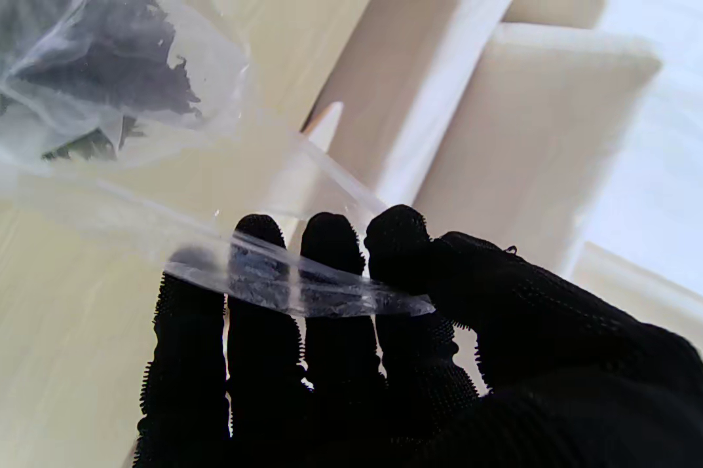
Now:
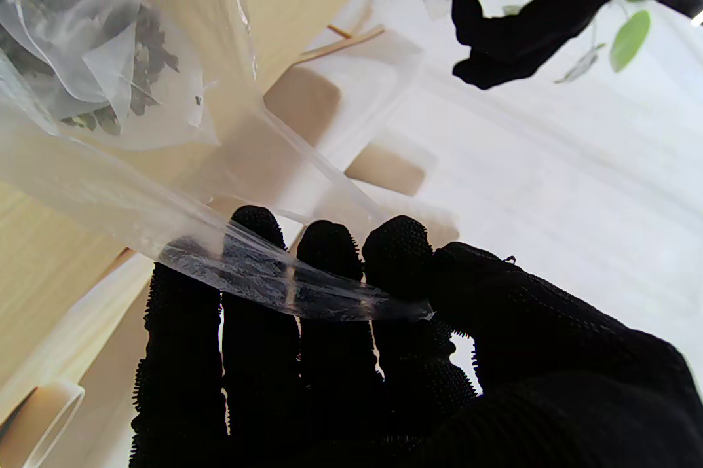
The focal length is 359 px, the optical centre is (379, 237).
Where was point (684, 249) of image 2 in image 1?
out of view
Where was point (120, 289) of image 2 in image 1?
[301, 174]
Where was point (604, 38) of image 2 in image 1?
out of view
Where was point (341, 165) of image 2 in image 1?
[492, 16]
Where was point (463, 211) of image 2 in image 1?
[655, 41]
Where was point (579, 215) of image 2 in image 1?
out of view
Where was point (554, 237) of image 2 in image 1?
out of view
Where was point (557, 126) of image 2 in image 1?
out of view
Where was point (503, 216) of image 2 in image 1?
out of view
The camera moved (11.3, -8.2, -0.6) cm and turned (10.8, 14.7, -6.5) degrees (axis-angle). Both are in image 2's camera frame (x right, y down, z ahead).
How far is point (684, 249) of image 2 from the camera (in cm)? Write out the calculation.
Match in image 1: out of view, so can't triangulate
Depth ≈ 61.5 cm
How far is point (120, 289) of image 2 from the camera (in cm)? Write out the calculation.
Match in image 1: (301, 174)
Lens distortion: small
Without the rotation = (301, 174) rotated by (-10.8, -14.7, 6.5) degrees = (204, 225)
Shift in x = 204 − 120 = 84 px
Pixels from centre = 204 − 379 = -175 px
Depth = (focal length × move right − pixels from centre × move ahead) ÷ shift = (359 × 11.3 − (-175) × (-0.6)) ÷ 84 = (4056.7 − 105) ÷ 84 = 3951.7 ÷ 84 = 47.0 cm
